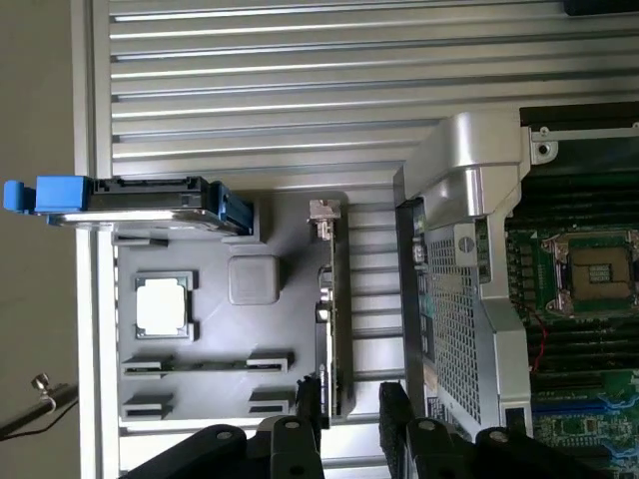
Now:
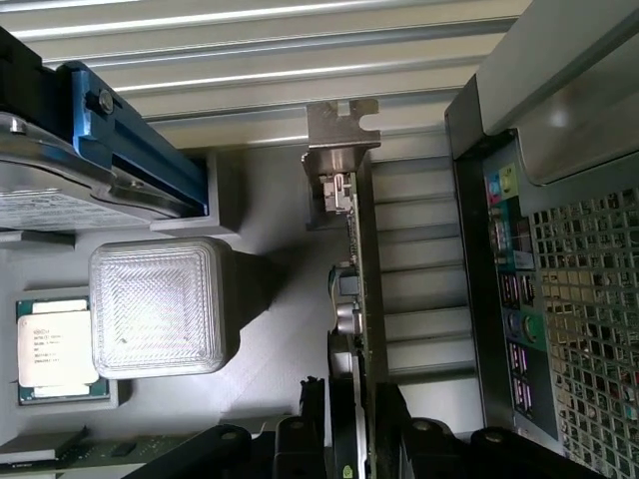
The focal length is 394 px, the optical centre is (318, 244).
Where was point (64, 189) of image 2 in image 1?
[199, 227]
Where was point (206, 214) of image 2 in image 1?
[251, 233]
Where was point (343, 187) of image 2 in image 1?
[326, 228]
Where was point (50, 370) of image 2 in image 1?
[154, 319]
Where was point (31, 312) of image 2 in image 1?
[144, 285]
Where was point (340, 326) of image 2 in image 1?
[323, 298]
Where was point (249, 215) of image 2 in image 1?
[273, 233]
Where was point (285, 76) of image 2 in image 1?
[298, 148]
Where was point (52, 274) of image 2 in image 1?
[153, 263]
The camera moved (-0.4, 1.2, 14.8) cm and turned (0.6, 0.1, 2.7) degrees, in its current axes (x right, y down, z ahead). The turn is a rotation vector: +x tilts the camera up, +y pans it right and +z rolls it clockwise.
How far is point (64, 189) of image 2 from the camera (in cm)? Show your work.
In image 1: (199, 227)
Lens distortion: small
With the camera's turn undone = (199, 227) rotated by (-0.6, -0.1, -2.7) degrees = (198, 237)
Disparity in x = 198 - 64 = 134 px
Pixels from centre = 198 - 318 = -120 px
Depth = (focal length * move right - pixels from centre * move ahead) / disparity = (394 * (-0.4) - (-120) * 14.8) / 134 = (-157.6 - (-1776)) / 134 = 1618.4 / 134 = 12.1 cm
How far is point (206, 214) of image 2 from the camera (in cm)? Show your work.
In image 1: (251, 233)
Lens distortion: small
With the camera's turn undone = (251, 233) rotated by (-0.6, -0.1, -2.7) degrees = (250, 240)
Disparity in x = 250 - 206 = 44 px
Pixels from centre = 250 - 318 = -68 px
Depth = (focal length * move right - pixels from centre * move ahead) / disparity = (394 * (-0.4) - (-68) * 14.8) / 44 = (-157.6 - (-1006.4)) / 44 = 848.8 / 44 = 19.3 cm
